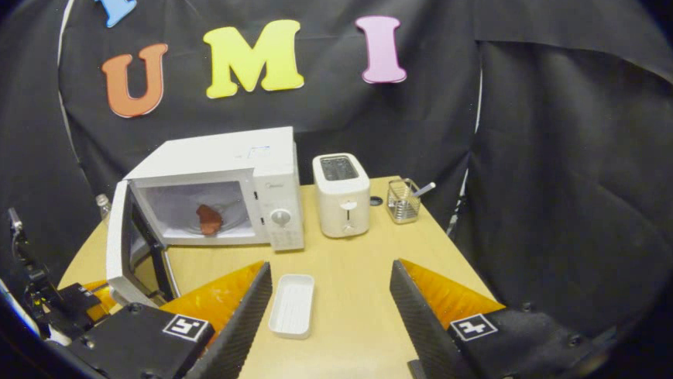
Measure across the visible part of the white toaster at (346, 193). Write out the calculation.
Actual span ≈ 12.0 cm
Edges: (317, 197), (369, 191)
Span in pixels = √((369 - 317)² + (197 - 191)²) = 52 px
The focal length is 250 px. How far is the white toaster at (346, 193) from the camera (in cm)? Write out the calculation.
Depth = focal length × actual span / span in pixels = 250 × 12.0 / 52 = 57.7 cm
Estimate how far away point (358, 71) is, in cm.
83.4
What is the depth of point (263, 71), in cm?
81.3
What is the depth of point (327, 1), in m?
0.714
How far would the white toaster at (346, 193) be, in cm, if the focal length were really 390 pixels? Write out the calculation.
Depth = focal length × actual span / span in pixels = 390 × 12.0 / 52 = 90.0 cm
